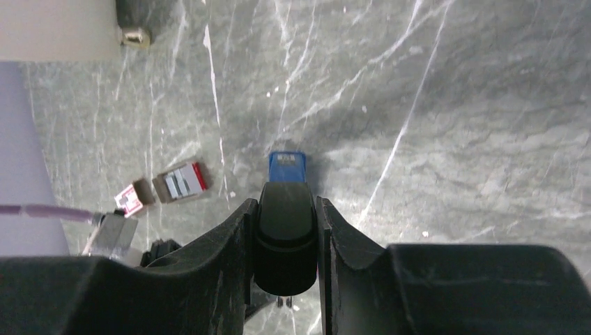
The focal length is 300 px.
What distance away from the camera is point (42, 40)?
24.2 centimetres

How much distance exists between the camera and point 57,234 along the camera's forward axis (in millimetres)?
634

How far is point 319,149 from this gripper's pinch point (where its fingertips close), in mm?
125

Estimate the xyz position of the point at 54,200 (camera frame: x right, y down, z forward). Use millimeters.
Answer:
(-515, 72, 625)

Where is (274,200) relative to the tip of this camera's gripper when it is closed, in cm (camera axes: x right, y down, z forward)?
(-0.5, -0.4, -2.2)

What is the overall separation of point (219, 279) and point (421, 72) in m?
0.200

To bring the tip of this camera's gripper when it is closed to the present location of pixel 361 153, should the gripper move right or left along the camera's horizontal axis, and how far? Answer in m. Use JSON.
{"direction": "right", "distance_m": 0.055}

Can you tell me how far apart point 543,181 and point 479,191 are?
0.119ft

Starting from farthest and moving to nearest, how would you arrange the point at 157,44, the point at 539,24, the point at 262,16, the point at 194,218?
1. the point at 194,218
2. the point at 157,44
3. the point at 262,16
4. the point at 539,24

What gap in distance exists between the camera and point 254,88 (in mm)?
289

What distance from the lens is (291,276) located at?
119 millimetres

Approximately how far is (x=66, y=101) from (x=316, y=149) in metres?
0.465

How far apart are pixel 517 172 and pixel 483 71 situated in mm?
69

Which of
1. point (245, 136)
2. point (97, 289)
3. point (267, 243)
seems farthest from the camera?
point (245, 136)

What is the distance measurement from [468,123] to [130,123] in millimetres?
404

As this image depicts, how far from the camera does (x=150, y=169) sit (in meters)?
0.411

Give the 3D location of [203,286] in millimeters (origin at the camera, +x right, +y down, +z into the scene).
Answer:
(-18, 22, 56)

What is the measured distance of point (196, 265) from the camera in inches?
2.58

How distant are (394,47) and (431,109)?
51 mm

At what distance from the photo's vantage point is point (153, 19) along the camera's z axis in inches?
13.31

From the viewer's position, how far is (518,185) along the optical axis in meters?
0.196

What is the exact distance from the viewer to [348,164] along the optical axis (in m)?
0.256

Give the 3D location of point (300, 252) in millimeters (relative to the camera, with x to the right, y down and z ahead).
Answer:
(0, 33, 116)

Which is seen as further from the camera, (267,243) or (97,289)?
(267,243)

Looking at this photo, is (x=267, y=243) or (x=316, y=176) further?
(x=316, y=176)

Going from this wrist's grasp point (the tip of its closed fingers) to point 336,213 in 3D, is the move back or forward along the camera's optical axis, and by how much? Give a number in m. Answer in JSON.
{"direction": "back", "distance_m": 0.035}

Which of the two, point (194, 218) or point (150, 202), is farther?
point (150, 202)
